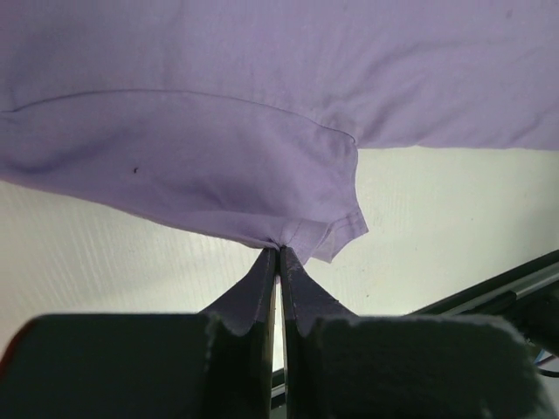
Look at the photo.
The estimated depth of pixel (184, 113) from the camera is 0.199 metres.
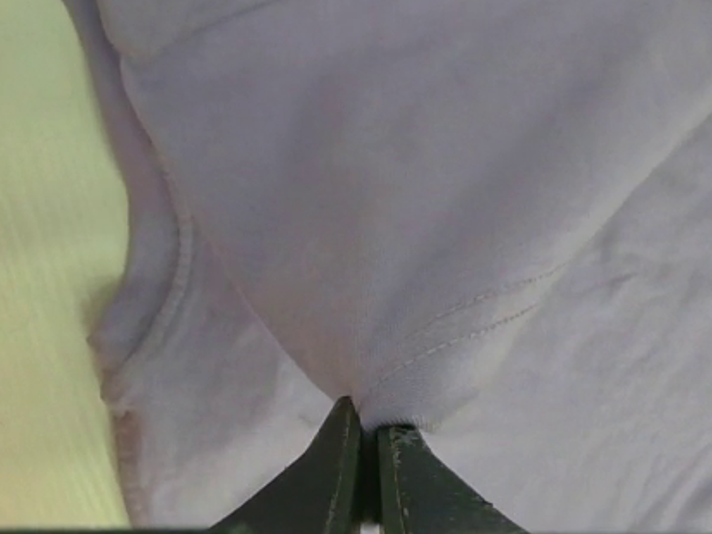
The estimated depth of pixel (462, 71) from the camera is 0.259 metres.
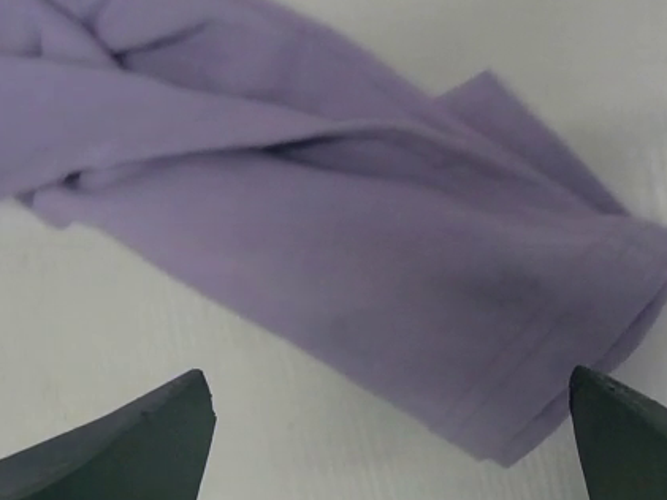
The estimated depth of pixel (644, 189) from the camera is 0.184 metres.
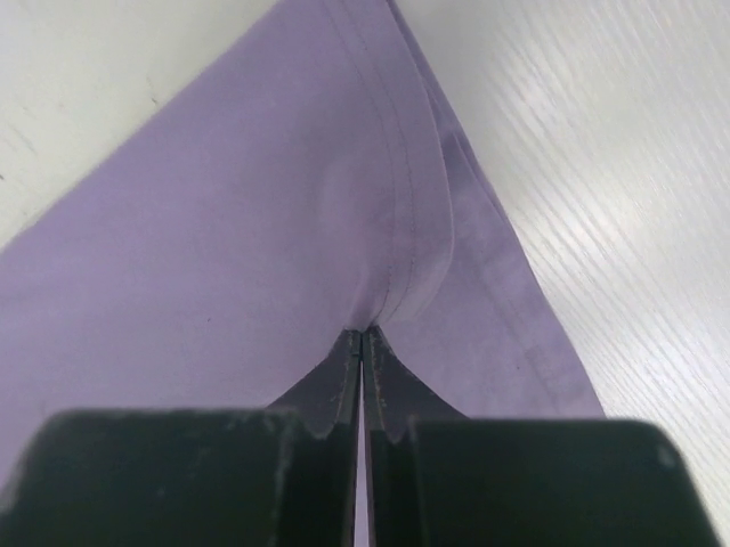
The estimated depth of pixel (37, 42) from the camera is 0.202 metres.
